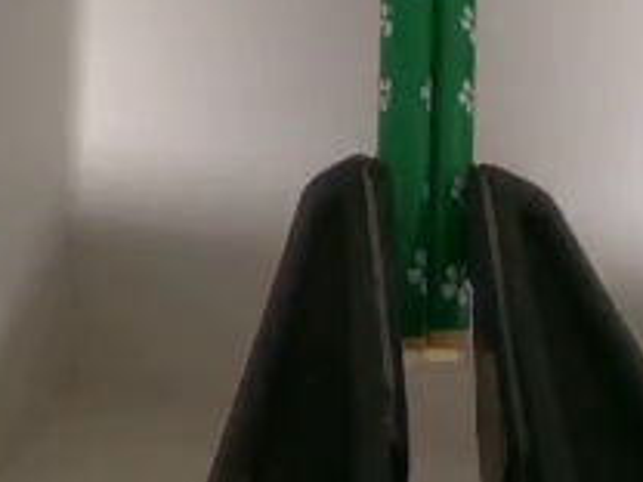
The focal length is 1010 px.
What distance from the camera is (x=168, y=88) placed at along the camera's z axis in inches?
12.18

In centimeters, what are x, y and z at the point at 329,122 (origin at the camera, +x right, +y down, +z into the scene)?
(0.3, -3.6, 30.6)

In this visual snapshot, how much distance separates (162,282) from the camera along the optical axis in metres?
0.331

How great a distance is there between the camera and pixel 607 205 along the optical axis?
30.3 cm

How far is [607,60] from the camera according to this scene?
290 mm

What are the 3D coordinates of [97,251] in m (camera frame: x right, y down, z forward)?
(-0.072, 0.004, 0.330)

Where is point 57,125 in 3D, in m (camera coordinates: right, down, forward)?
(-0.077, -0.034, 0.297)

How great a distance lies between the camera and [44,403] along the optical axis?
0.318 metres

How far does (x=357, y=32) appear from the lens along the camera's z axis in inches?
11.62

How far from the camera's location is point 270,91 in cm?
30.5

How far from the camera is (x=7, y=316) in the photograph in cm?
28.3

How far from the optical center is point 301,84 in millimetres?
303
